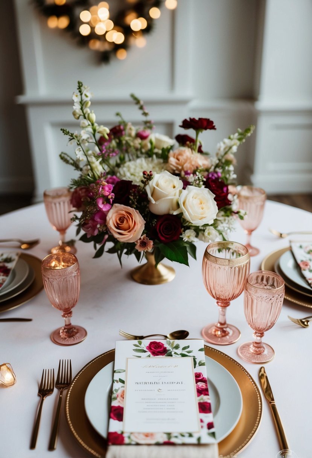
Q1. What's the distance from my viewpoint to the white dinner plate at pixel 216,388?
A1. 102.2cm.

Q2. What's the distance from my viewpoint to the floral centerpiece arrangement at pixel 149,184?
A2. 120.4cm.

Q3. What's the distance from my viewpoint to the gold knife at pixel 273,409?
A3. 100.7cm.

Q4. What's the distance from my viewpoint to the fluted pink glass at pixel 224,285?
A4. 114.7cm.

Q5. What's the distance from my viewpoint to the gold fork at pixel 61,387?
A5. 105.9cm.

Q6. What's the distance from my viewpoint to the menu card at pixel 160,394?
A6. 99.4cm.

